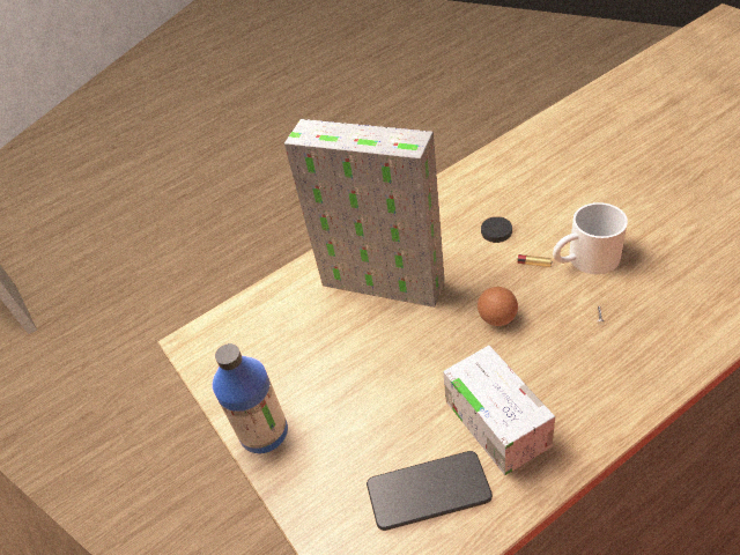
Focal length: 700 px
Question: Guess how far the cap near [496, 229] is from the lens. Give it in cm. Use a full sentence.
Answer: The estimated depth of the cap near [496, 229] from the camera is 113.4 centimetres.

Question: If I drew a straight line from the box near [370, 207] to the battery near [534, 260], how long would it be? Give it in cm. Use a full sentence.
Answer: The box near [370, 207] and the battery near [534, 260] are 29.3 centimetres apart.

Question: Tell me: the battery near [534, 260] or the bottle near [249, 400], which is nearer the camera? Use a full sentence.
Answer: Measured from the camera, the closer of the battery near [534, 260] and the bottle near [249, 400] is the bottle.

